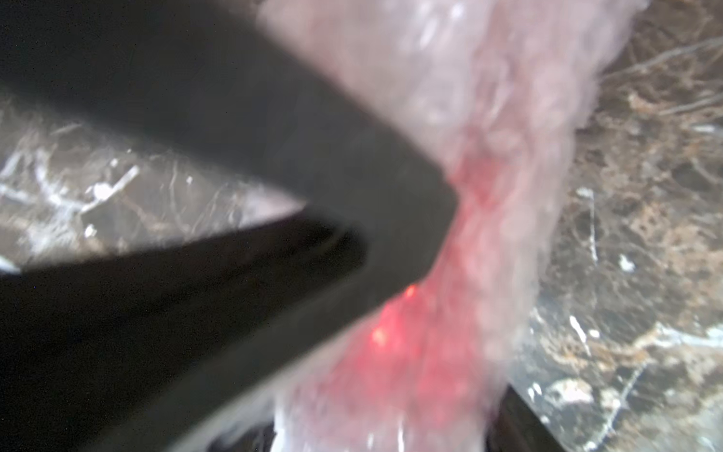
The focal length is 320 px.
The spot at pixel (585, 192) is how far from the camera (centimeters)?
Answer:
10.0
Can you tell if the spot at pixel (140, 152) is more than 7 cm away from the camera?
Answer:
Yes
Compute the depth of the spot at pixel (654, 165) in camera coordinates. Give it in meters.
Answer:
0.093
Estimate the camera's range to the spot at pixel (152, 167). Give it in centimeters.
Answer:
13.6
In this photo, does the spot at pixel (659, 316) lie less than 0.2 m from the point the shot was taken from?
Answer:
Yes
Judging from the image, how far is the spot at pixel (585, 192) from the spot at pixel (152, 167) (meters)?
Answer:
0.162
